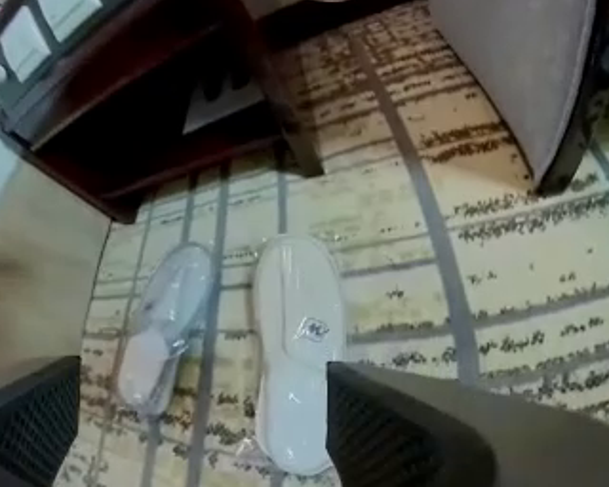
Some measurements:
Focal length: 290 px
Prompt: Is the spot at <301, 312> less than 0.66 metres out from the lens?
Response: yes

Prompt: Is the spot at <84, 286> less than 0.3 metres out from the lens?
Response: no

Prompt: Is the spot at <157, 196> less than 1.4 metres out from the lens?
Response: yes

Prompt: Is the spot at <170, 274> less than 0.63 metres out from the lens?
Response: yes

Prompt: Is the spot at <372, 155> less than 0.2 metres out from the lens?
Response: no

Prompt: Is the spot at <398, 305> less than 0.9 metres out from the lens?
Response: yes

